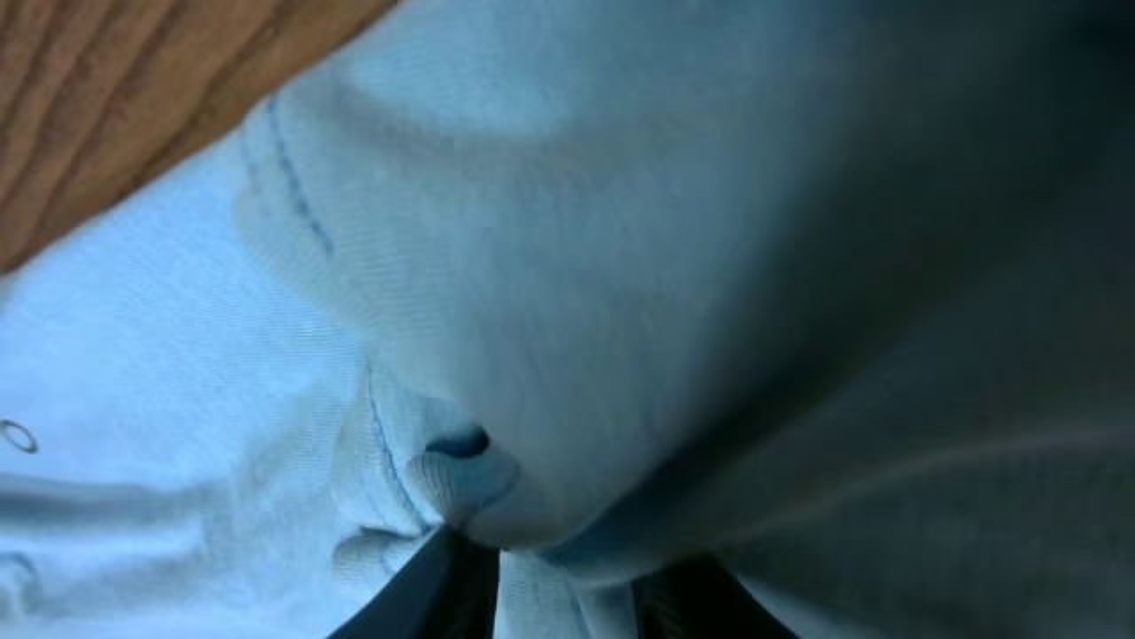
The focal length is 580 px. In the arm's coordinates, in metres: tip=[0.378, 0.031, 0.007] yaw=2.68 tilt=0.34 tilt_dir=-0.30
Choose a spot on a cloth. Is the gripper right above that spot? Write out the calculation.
Cloth: pixel (703, 242)
Where the gripper would land: (561, 528)
Gap right in the picture ≈ 0.016 m
Gap up in the picture ≈ 0.048 m
Picture right, in the arm's axes = (cos(yaw), sin(yaw)) = (cos(2.68), sin(2.68)) = (-0.895, 0.445)
Picture up, in the arm's axes = (-sin(yaw), cos(yaw)) = (-0.445, -0.895)
Move = gap right * picture right + gap up * picture up = 0.016 * (-0.895, 0.445) + 0.048 * (-0.445, -0.895) = (-0.036, -0.036) m
New position = tip + move = (0.378, 0.031) + (-0.036, -0.036) = (0.342, -0.005) m
Distance to move = sqrt((-0.036)^2 + (-0.036)^2) = 0.051 m
Lined up (within 0.02 m)? 0.051 >= 0.02, so no
